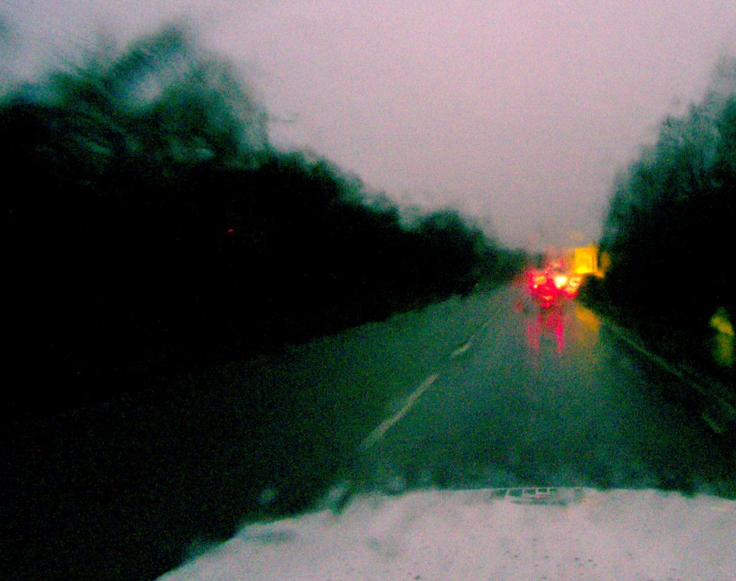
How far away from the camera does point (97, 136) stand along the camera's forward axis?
1861 centimetres

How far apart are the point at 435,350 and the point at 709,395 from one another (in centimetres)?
597

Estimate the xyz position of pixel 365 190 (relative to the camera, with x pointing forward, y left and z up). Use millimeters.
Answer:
(37162, 44, 6184)

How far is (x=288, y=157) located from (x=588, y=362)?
37.8 meters

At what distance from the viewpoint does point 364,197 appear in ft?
115

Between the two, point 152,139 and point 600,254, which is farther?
point 600,254

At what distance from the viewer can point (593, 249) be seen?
2108 inches

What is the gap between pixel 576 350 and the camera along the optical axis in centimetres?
5416

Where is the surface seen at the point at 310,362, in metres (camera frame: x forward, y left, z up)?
(11.01, 0.95, -1.28)

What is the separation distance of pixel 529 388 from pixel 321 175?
998 inches

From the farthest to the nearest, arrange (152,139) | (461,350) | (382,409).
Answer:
(152,139) > (461,350) > (382,409)

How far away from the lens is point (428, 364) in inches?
399

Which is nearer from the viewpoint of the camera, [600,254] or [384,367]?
[384,367]

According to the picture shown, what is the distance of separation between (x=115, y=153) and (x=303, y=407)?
12609 mm

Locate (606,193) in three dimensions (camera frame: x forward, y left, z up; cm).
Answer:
(5228, -2284, 931)

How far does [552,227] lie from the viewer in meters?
54.9

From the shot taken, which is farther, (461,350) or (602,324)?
(602,324)

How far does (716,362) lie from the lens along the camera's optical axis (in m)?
8.02

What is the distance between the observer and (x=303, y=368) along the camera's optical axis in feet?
33.7

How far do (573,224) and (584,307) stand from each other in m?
8.26

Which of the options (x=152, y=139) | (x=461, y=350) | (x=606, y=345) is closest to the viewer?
(x=461, y=350)

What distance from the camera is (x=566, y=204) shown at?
53.9 metres

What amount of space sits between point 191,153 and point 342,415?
17.4 meters
